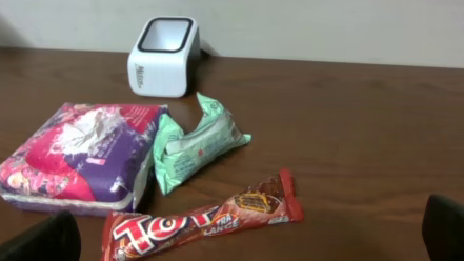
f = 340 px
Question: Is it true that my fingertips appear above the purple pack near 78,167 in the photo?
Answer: no

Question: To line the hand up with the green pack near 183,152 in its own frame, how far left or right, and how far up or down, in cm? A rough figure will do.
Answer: left by 6 cm; down by 10 cm

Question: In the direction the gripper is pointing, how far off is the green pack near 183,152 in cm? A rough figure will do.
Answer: about 21 cm

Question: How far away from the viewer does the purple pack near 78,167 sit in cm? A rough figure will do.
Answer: about 29 cm

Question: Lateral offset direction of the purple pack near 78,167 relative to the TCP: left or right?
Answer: left

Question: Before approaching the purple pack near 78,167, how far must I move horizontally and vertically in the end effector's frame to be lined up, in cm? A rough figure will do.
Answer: left by 14 cm; down by 9 cm

